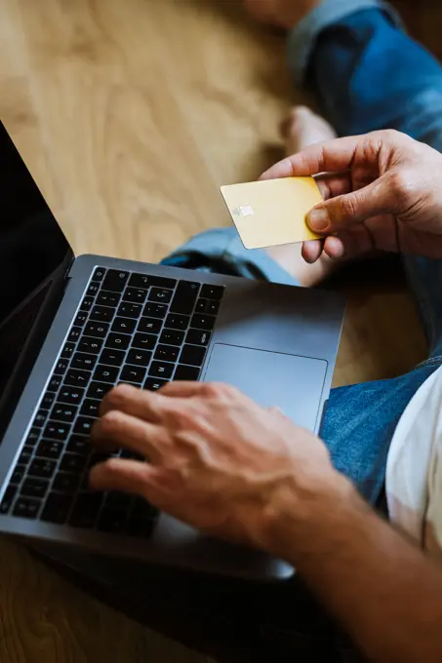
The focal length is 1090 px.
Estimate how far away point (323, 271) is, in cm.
94.8
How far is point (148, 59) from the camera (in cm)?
108.7
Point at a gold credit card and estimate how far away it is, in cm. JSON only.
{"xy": [272, 211], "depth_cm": 82.6}
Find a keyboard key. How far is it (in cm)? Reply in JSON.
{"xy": [150, 281], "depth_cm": 82.4}
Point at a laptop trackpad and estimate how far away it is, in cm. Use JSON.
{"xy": [271, 379], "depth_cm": 78.2}
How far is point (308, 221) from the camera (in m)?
0.825
